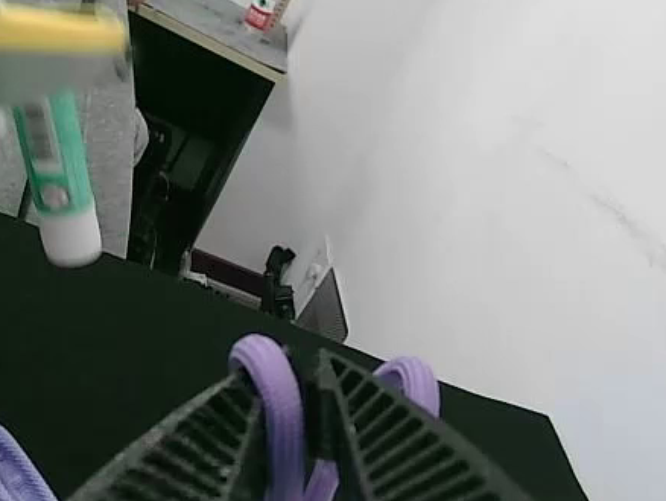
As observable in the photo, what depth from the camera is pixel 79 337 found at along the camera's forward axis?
0.526 meters

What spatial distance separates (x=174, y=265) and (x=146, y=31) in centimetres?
65.3

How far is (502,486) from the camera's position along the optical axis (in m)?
0.094

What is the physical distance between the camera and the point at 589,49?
1.017 metres

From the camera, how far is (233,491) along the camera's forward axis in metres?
0.098

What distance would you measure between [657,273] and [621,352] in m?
0.093

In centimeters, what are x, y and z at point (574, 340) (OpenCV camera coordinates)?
(28.6, 10.6, 80.9)

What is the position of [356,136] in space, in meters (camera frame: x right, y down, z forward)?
(0.065, -0.312, 1.875)

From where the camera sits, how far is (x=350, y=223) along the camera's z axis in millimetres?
1692

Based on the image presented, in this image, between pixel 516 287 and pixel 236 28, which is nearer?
pixel 516 287

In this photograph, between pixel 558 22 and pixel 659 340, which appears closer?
pixel 659 340

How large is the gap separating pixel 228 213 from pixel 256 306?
0.280 meters

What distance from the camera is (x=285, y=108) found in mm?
1862

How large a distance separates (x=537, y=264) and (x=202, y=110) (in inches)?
48.96

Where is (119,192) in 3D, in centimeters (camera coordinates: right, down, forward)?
(-24.2, -6.6, 78.6)

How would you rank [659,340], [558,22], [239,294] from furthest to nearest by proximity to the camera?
[239,294] > [558,22] > [659,340]

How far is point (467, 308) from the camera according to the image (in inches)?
41.55

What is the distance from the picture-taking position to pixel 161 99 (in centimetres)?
191.1

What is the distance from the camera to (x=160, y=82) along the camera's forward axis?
6.186 feet

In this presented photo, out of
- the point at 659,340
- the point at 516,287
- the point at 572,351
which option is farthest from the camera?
the point at 516,287

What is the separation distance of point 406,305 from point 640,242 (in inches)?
21.03

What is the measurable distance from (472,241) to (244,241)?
3.412 feet
